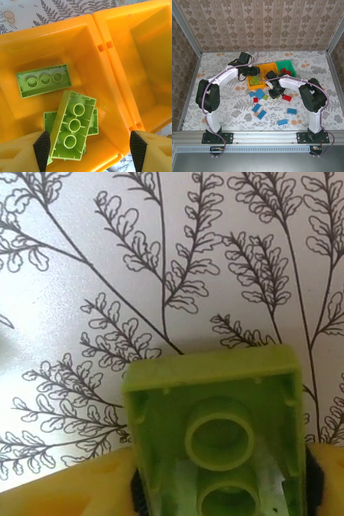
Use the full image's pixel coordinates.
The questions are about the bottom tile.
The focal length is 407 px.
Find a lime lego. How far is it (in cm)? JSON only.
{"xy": [219, 403], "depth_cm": 7.5}
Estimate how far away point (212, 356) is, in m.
0.079
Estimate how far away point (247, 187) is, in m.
0.073
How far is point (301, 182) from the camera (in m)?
0.073
